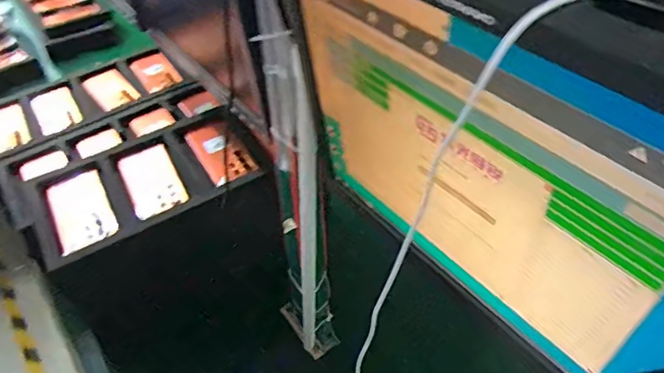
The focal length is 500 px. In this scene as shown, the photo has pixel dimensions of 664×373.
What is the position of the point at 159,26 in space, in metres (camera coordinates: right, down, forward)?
(-0.591, -0.549, 1.694)

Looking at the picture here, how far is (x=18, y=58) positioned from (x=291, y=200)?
132.6 centimetres

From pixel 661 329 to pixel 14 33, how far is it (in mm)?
2121

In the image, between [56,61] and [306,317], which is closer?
[306,317]

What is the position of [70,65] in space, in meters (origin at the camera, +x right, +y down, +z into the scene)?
(-0.866, -0.401, 1.641)

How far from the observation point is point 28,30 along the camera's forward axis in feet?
6.093

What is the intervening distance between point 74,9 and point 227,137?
122.7cm

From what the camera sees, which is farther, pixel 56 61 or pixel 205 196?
pixel 56 61

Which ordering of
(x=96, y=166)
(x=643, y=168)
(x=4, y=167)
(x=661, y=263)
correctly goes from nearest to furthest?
(x=643, y=168) < (x=661, y=263) < (x=96, y=166) < (x=4, y=167)

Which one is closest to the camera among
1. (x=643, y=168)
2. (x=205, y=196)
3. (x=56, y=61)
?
(x=643, y=168)

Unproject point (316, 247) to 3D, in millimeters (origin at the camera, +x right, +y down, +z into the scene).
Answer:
(-23, 90, 738)

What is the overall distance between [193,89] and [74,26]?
766mm

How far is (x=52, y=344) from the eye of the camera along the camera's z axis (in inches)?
67.48

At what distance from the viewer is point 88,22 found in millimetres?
1689

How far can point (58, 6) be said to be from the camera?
185.3 centimetres

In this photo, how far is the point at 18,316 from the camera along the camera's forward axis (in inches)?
67.67

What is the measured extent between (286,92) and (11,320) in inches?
65.87

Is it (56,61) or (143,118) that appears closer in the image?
(143,118)

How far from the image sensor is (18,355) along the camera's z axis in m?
1.673

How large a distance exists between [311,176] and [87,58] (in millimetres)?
1376

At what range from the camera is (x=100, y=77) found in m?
1.248

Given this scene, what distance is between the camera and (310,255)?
2.422ft

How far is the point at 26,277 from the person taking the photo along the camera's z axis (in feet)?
5.850
